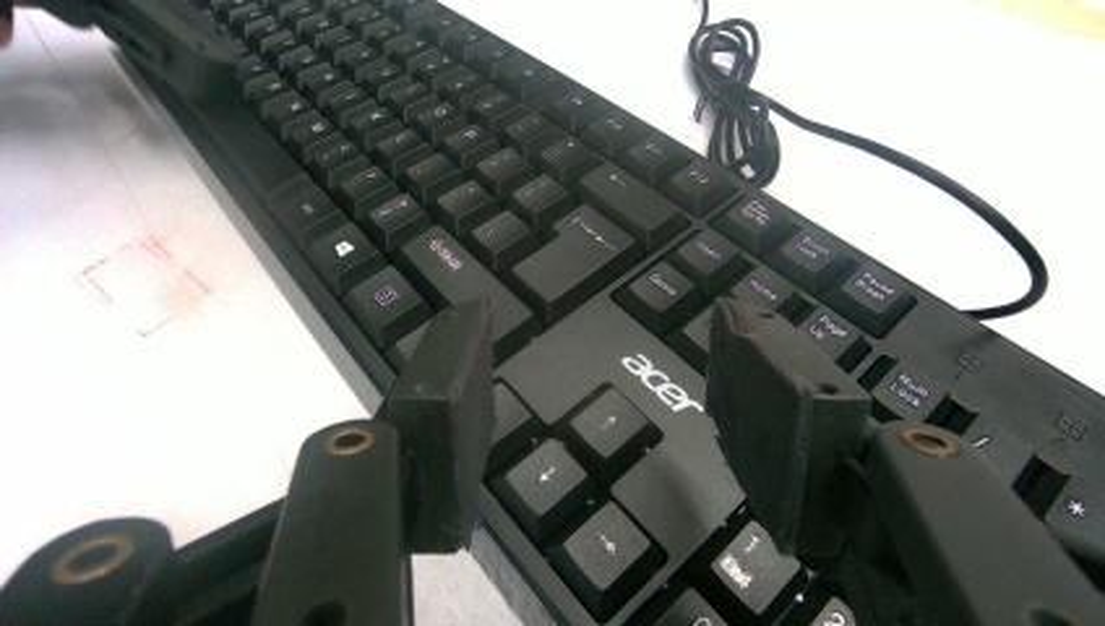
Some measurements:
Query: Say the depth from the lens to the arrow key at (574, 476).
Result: 12.3 centimetres
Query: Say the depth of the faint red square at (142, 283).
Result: 18.5 centimetres
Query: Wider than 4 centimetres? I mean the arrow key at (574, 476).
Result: No
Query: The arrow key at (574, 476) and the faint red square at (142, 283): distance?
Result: 16.0 centimetres
